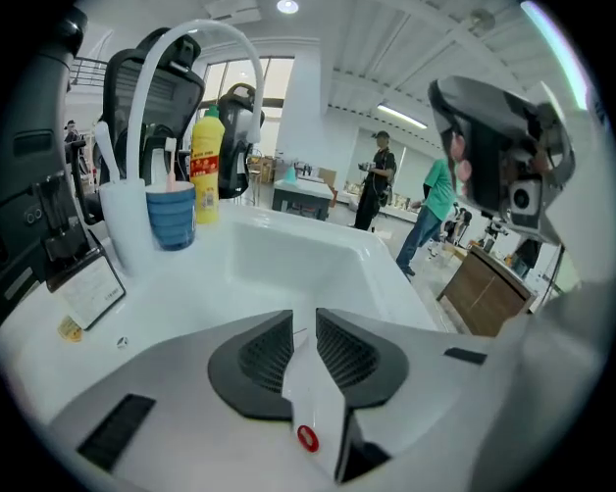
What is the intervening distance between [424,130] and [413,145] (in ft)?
2.458

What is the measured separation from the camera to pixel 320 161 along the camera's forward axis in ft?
12.498

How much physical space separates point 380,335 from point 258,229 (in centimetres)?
28.6

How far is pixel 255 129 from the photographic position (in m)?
0.223

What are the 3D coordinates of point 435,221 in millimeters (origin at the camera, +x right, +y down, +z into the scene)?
(1364, -260, 1295)

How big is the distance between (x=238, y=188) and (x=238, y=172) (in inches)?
4.56

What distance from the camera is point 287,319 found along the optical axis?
0.317ft

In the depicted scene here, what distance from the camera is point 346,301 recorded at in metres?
0.252

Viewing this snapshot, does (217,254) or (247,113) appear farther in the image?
(247,113)

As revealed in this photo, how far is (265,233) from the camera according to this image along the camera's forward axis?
0.305 m

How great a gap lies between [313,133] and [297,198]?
3751 mm

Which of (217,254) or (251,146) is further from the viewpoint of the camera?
(251,146)

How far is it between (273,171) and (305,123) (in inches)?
62.69

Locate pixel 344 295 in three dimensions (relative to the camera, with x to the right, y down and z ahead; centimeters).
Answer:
(6.9, 9.3, 26.6)

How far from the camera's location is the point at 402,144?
3.653 meters

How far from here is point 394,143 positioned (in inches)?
144.69

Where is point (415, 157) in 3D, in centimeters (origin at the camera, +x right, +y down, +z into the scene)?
(357.0, -291.1, 380.9)

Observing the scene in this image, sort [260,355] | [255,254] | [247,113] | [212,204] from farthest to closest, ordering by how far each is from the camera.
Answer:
[247,113], [255,254], [212,204], [260,355]

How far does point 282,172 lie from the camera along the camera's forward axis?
12.717 ft

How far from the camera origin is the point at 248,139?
229mm

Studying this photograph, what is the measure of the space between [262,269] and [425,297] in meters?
2.216

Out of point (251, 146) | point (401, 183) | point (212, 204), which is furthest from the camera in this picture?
point (401, 183)

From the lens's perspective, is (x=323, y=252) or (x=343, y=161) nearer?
(x=323, y=252)
